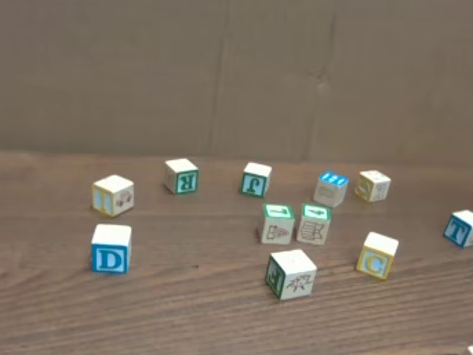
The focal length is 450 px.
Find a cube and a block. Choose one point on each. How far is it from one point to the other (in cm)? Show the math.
Cube: at (465, 229), depth ≈ 50.2 cm
Block: at (290, 278), depth ≈ 37.3 cm
Offset across the image ≈ 21.5 cm
Depth offset = 50.2 - 37.3 = 12.9 cm
Total distance = sqrt(offset across the image^2 + depth offset^2) = sqrt(21.5^2 + 12.9^2) = 25.1 cm
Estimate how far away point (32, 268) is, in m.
0.373
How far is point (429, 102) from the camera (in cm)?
67.9
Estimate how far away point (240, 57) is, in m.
0.581
